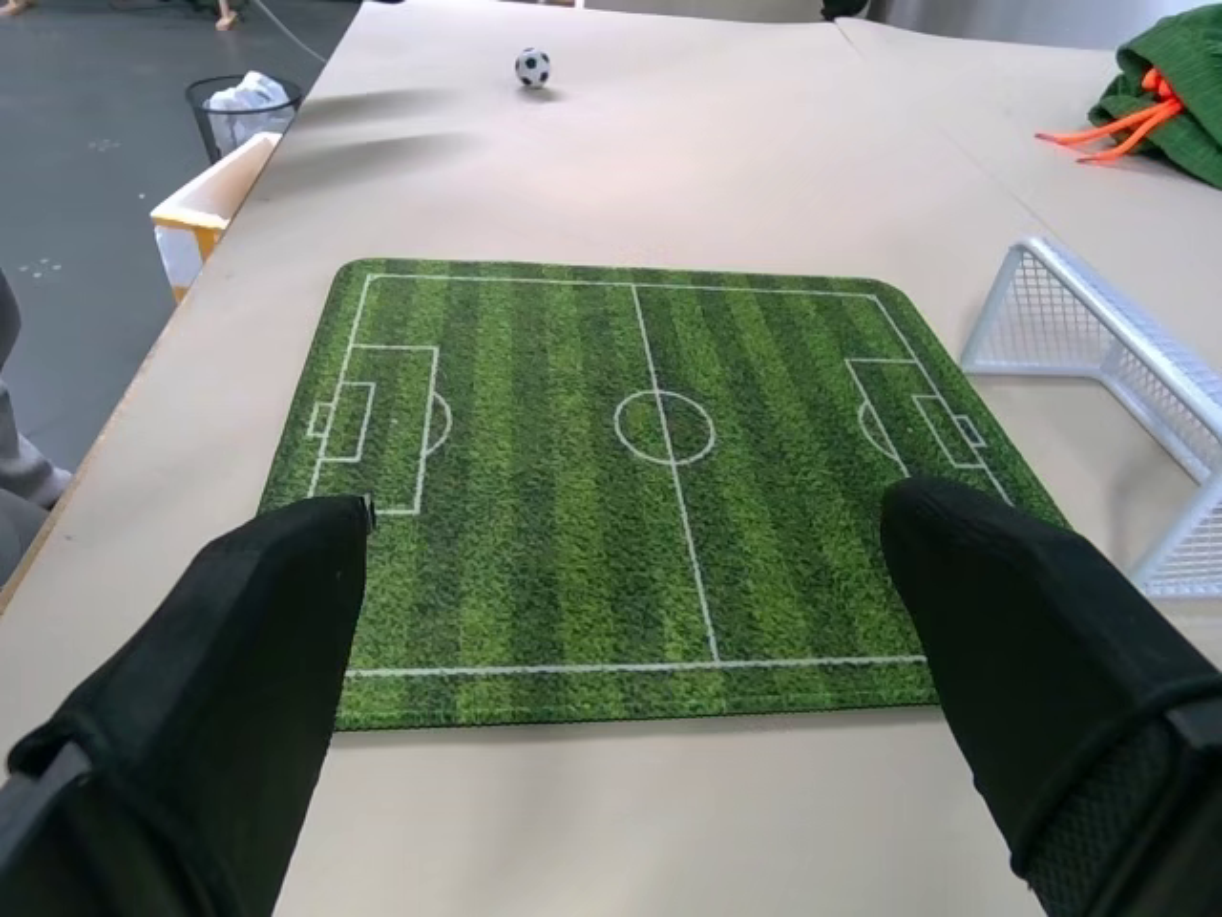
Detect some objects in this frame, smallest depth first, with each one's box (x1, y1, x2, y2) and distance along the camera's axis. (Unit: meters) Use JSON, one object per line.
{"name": "white toy soccer goal", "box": [962, 239, 1222, 596], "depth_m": 0.190}
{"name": "green soccer field mat", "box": [263, 260, 1060, 730], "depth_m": 0.224}
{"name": "small soccer ball", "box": [516, 48, 550, 90], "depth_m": 0.487}

